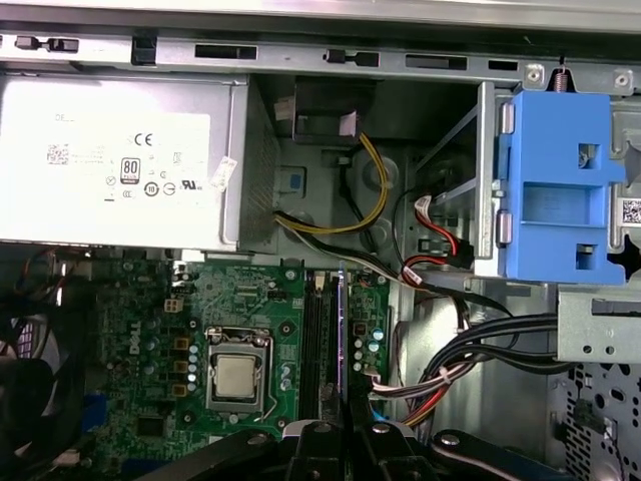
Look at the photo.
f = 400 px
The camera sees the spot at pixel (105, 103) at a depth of 18cm.
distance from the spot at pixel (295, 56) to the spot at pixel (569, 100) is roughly 12cm
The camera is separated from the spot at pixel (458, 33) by 17cm.
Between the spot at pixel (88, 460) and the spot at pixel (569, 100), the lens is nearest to the spot at pixel (569, 100).
